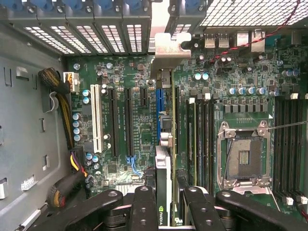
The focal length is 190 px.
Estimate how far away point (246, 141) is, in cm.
26.0
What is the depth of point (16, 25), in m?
0.142
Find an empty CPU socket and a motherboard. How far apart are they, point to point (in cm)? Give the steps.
Empty CPU socket: pixel (243, 156), depth ≈ 26.2 cm
Motherboard: pixel (120, 120), depth ≈ 25.1 cm
Gap across the image ≈ 17.6 cm
Depth gap = 26.2 - 25.1 = 1.1 cm
Straight-line distance = sqrt(gap across the image^2 + depth gap^2) = sqrt(17.6^2 + 1.1^2) = 17.6 cm
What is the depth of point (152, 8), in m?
0.138
